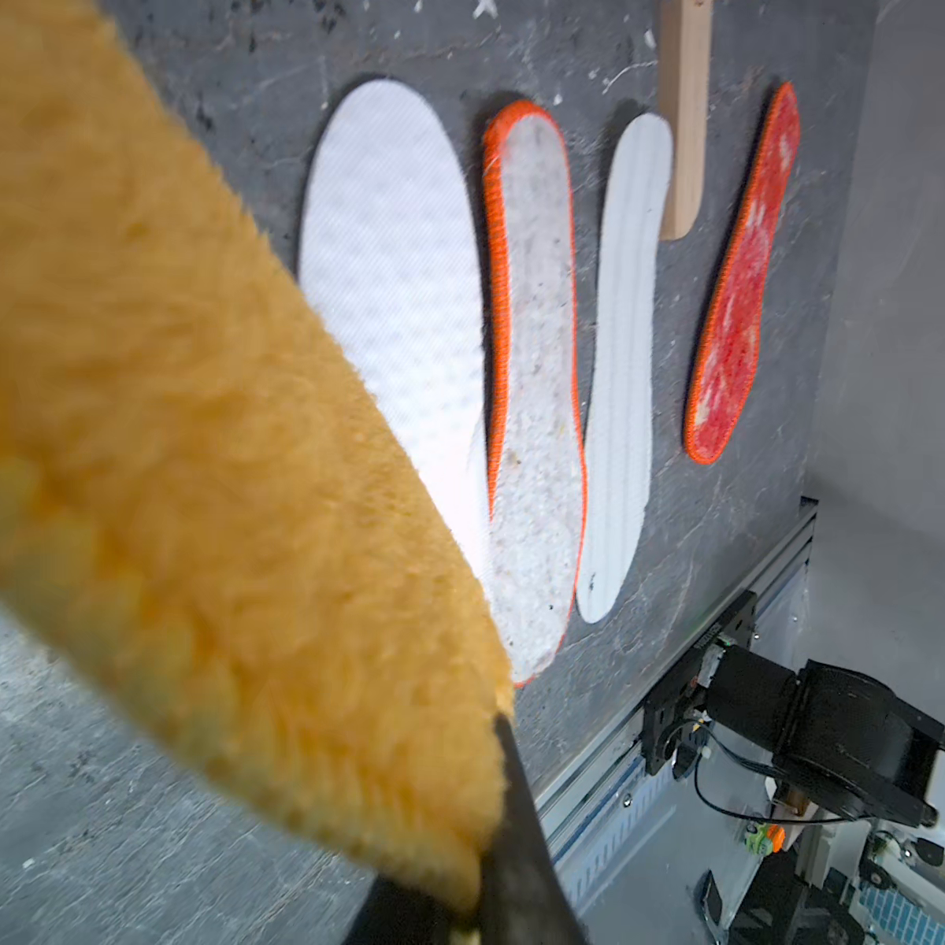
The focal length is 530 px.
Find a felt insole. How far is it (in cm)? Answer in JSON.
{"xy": [619, 431], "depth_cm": 29.5}
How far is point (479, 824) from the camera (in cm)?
6.6
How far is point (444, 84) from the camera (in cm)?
17.6
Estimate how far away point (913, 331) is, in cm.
55.5
